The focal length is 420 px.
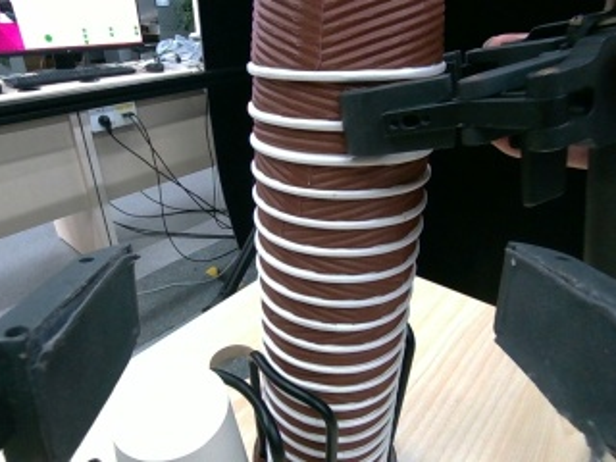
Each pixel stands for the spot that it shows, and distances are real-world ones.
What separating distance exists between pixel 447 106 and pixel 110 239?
166.4 cm

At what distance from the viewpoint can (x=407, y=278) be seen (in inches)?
8.36

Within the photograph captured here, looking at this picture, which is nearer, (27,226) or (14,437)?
(14,437)

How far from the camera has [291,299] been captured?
0.21 m

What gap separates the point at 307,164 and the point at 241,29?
1.21 metres

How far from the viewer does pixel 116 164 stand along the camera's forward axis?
1.51m

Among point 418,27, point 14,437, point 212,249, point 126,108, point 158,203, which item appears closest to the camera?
point 14,437

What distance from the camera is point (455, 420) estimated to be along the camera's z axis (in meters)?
0.35

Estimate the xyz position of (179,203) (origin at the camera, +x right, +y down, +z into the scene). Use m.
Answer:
(-0.662, -0.144, 2.125)

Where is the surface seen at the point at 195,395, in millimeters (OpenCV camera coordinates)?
(-54, 78, 196)

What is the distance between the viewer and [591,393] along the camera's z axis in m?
0.07

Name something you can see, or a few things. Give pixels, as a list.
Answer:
- black wire holder (314, 399)

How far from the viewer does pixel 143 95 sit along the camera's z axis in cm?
100.2

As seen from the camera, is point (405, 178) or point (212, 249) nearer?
point (405, 178)

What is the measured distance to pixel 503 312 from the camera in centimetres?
9.4

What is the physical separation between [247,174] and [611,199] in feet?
4.49

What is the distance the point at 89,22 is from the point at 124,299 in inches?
73.61

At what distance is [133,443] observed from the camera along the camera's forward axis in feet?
0.57
